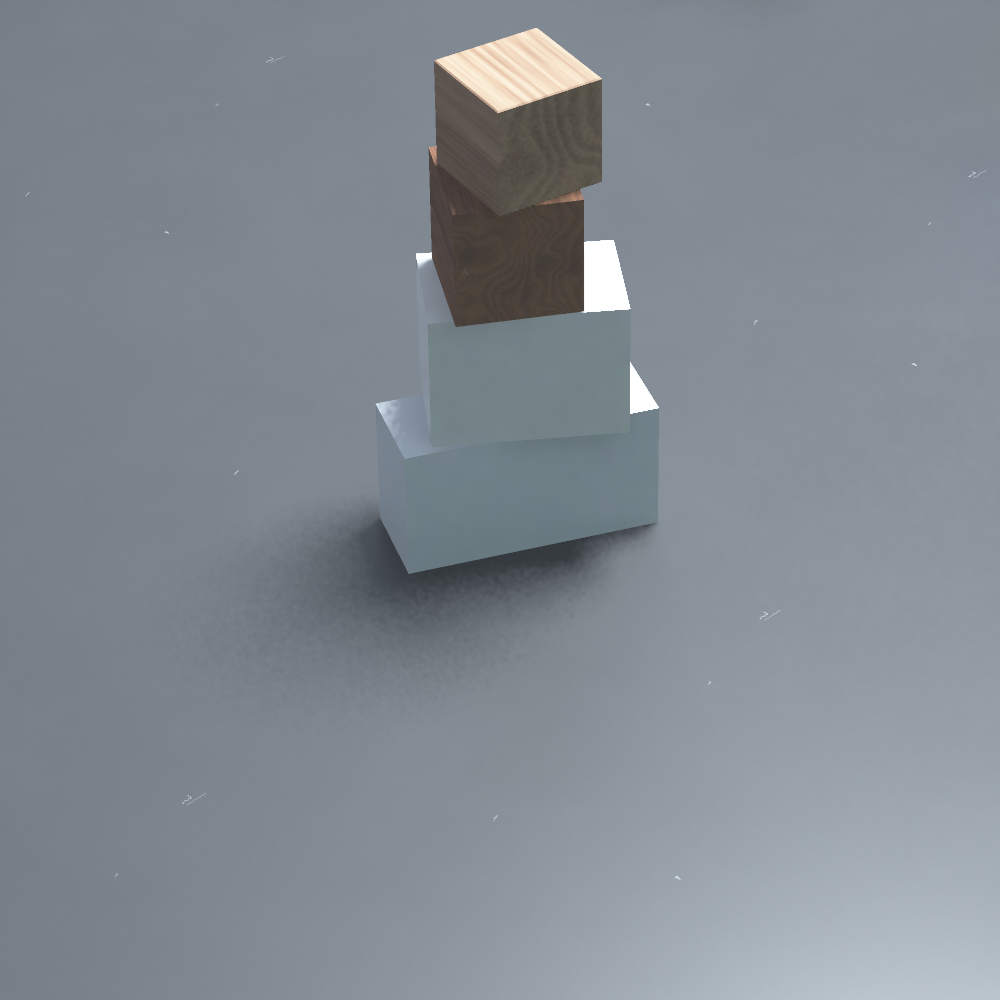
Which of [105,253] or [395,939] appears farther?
[105,253]

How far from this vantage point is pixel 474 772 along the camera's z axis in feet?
4.213

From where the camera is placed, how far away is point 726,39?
1.660 m

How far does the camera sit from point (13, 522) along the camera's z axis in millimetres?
1396

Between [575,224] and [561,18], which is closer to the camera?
[575,224]

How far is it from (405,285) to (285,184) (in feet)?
0.288

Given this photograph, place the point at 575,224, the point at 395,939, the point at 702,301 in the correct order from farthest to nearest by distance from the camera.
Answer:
1. the point at 702,301
2. the point at 575,224
3. the point at 395,939

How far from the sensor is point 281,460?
142.4 cm

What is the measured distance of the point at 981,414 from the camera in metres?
1.440

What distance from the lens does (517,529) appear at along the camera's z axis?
54.05 inches

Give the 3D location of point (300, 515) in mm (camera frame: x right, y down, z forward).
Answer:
(-69, 5, 1397)

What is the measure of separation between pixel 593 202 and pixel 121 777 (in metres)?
0.377

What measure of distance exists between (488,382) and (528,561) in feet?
0.242

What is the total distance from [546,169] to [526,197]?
0.036ft

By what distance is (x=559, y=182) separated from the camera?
1294mm

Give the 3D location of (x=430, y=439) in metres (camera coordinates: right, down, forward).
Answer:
(-0.023, -0.020, 1.347)

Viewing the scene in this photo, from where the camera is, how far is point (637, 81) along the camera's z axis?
1.633 meters
